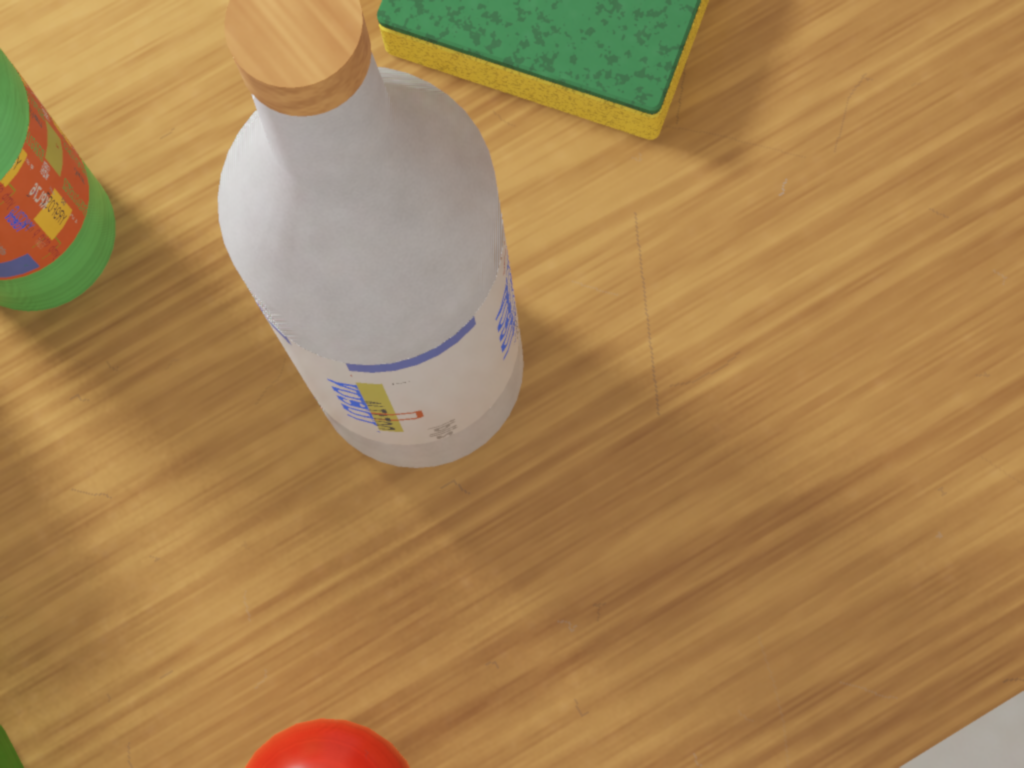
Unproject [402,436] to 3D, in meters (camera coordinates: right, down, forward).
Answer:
(-0.036, 0.017, 0.664)

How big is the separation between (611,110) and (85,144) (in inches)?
7.78

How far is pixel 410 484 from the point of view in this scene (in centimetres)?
71.4

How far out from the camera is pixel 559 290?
2.392 ft

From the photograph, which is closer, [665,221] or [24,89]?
[24,89]

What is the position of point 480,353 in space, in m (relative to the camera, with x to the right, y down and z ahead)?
(-0.010, -0.009, 0.611)

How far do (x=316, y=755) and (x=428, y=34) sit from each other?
25.9 centimetres

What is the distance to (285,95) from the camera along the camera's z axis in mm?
434

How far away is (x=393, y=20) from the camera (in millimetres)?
722

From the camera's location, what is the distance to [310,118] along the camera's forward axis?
44.9 centimetres

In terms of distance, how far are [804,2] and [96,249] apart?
0.277 meters

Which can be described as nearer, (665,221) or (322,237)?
(322,237)

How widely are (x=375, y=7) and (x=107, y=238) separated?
134 mm

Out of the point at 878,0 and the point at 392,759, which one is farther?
the point at 878,0

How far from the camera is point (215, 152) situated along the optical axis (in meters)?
0.748

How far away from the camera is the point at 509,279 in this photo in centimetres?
61.5

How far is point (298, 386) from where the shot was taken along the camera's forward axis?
725 mm

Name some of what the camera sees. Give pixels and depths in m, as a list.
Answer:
- bottle (370, 235): 0.506 m
